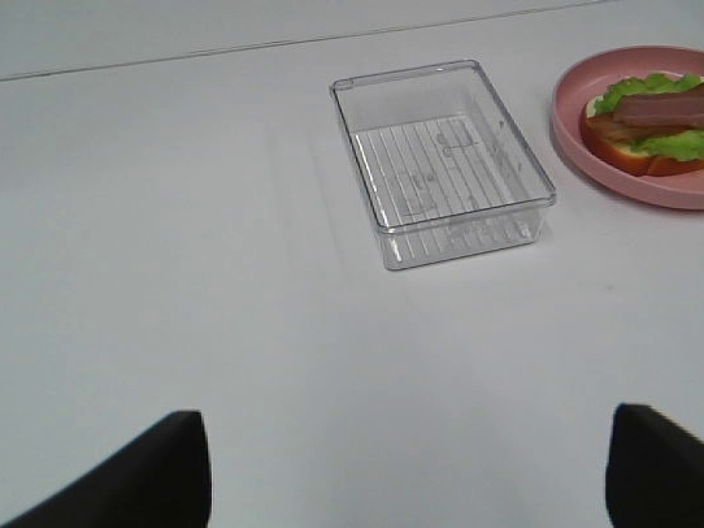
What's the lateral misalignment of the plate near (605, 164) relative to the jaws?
Right by 6.5 inches.

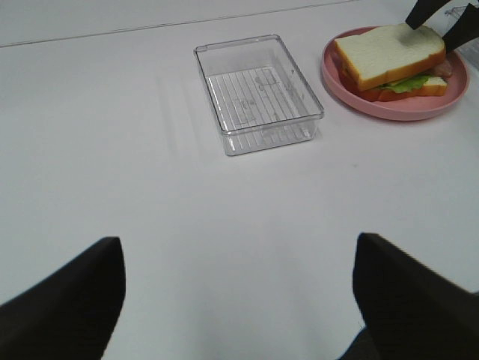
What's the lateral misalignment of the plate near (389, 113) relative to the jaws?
Right by 8.2 inches.

